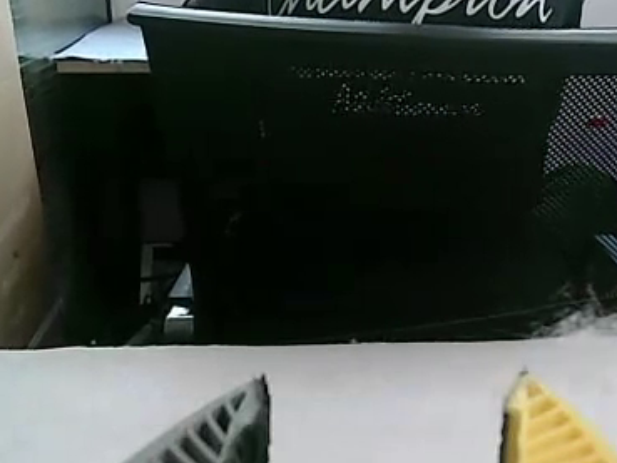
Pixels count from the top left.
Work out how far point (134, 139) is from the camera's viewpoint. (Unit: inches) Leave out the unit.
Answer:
76.0
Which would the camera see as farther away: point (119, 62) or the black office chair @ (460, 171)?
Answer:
point (119, 62)
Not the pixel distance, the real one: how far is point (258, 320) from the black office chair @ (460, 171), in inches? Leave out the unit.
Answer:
9.2
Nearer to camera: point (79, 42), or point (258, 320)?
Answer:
point (258, 320)
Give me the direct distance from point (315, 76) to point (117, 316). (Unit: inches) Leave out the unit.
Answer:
55.8
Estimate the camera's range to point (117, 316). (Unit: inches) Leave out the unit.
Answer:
70.8
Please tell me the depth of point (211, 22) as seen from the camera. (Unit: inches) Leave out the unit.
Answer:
18.5
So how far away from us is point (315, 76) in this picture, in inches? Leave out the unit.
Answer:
19.4
